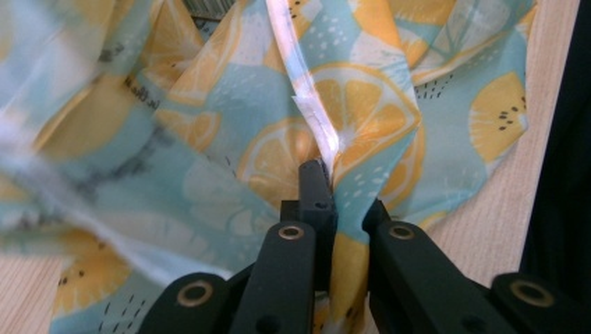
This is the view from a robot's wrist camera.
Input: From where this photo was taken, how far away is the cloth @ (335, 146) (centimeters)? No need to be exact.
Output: Close to 10 centimeters.
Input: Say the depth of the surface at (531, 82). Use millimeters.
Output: I'd estimate 133 millimeters.
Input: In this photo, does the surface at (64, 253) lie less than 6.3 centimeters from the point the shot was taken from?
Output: no
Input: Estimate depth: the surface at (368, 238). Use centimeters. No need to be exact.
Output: Looks like 7 centimeters.
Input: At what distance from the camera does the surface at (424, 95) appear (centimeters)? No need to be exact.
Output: It's about 11 centimeters away.
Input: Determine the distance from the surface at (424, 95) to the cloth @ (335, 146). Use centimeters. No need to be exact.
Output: Somewhere around 4 centimeters.
